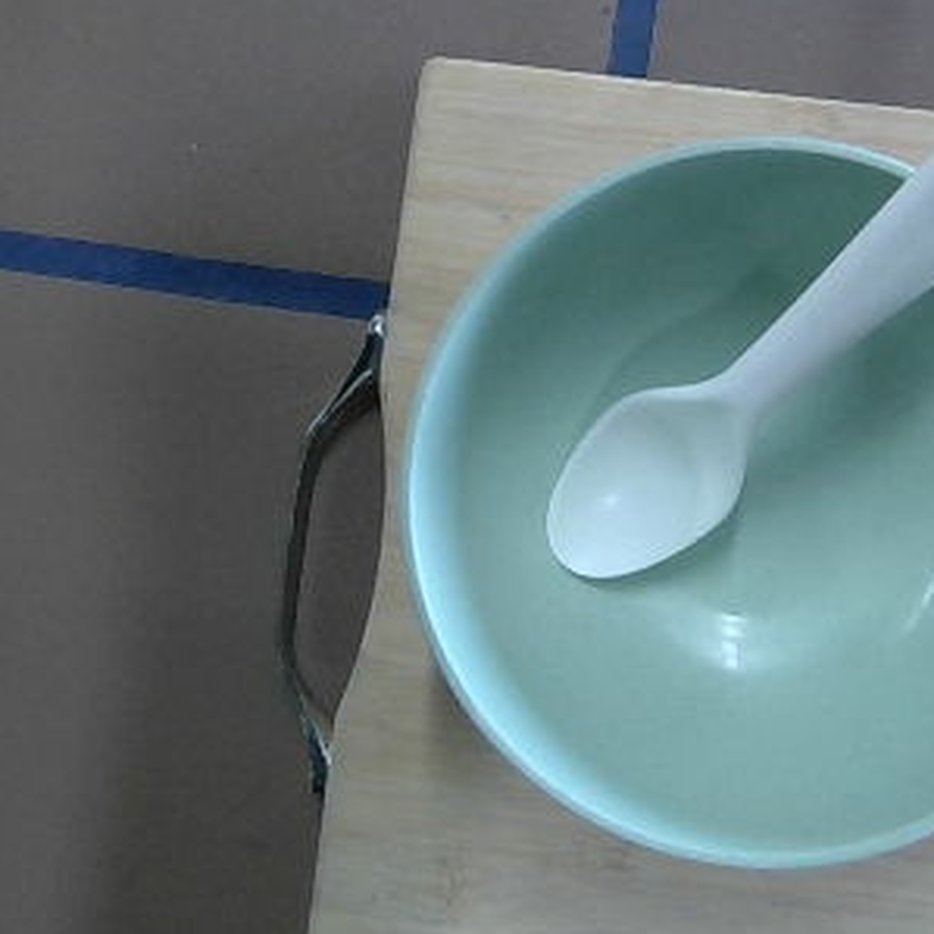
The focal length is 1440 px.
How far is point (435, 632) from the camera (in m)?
0.273
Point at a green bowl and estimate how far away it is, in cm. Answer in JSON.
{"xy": [816, 688], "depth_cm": 30.4}
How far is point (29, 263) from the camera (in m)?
0.368
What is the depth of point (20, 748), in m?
0.365
